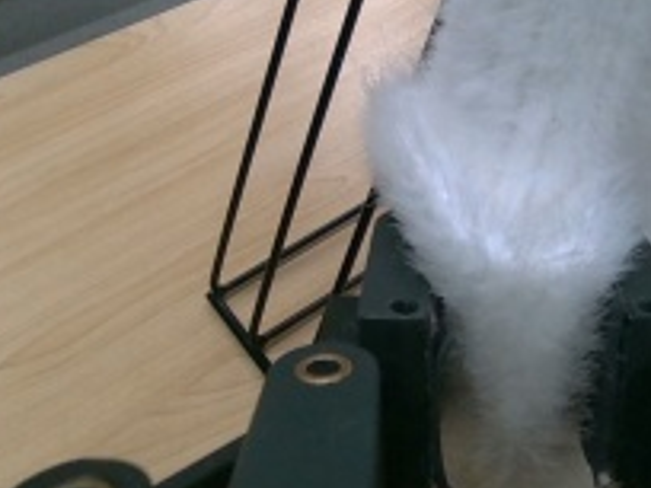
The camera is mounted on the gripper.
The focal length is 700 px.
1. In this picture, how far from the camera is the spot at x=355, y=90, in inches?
approx. 14.3 in
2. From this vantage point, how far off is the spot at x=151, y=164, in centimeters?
approx. 34.3 cm
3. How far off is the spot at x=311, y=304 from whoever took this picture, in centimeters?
approx. 27.6 cm
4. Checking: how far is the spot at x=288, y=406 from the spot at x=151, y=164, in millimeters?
approx. 292 mm
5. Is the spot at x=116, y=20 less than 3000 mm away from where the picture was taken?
yes
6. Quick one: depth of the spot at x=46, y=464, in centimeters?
approx. 25.1 cm
